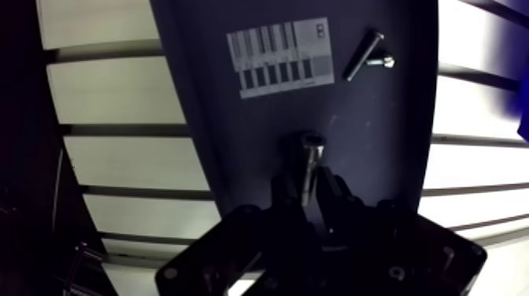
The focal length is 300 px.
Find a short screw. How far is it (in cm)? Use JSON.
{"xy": [381, 61], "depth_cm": 14.2}
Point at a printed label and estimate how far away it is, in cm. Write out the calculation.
Location: (280, 57)
Edge pixels: (233, 66), (331, 49)
Span in the image = sqrt((331 - 233)**2 + (66 - 49)**2) = 99 px
Real span ~ 5.1 cm
Distance = focal length * real span / span in the image = 300 * 5.1 / 99 = 15.5 cm
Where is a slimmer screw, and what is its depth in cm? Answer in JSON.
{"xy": [364, 53], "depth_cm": 14.2}
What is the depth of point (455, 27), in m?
0.142
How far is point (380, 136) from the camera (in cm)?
17.4
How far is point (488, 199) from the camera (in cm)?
22.5
